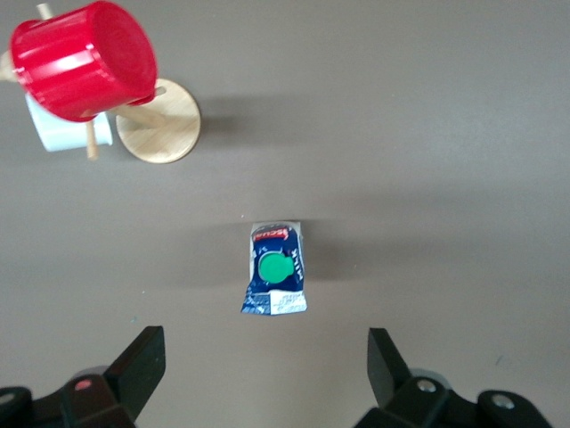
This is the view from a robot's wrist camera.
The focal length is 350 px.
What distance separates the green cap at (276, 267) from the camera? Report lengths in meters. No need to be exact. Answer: 0.36m
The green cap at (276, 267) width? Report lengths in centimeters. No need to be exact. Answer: 4cm
